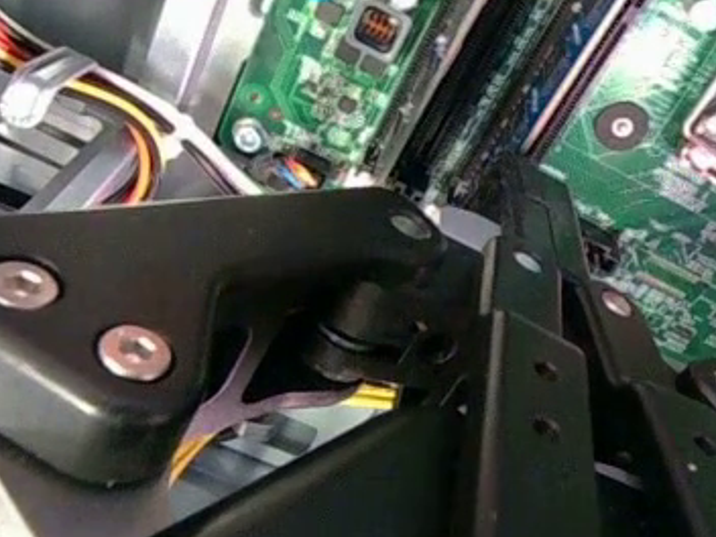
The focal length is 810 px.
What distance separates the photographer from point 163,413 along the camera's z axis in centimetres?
7.4

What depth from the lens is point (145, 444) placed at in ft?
0.247

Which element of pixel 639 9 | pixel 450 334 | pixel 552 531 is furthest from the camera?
pixel 639 9

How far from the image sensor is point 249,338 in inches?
4.11

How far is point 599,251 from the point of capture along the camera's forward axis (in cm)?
19.3

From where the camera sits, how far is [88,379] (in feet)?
0.241

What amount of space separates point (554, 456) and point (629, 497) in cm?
1.8

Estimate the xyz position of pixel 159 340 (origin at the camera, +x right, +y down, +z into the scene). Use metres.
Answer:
(-0.019, 0.007, 0.080)

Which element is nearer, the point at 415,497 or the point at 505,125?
the point at 415,497

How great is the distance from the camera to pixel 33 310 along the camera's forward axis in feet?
0.254

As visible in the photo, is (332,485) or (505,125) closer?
(332,485)

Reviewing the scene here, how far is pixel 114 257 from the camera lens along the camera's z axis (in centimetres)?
8.8

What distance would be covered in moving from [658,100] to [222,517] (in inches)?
5.51

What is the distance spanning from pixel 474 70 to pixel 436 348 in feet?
0.264

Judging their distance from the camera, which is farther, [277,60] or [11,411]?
[277,60]

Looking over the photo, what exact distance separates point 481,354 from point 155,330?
1.45 inches

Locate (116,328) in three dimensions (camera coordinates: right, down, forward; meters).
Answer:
(-0.023, 0.006, 0.080)

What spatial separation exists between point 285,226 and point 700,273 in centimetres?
13.0

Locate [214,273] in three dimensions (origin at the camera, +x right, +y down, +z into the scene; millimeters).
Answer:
(-16, 1, 92)

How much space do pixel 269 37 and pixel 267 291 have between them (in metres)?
0.095

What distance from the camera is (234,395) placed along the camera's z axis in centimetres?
10.5

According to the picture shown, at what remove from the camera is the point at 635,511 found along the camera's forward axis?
0.088m

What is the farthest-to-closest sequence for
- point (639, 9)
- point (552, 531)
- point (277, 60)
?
point (277, 60) → point (639, 9) → point (552, 531)
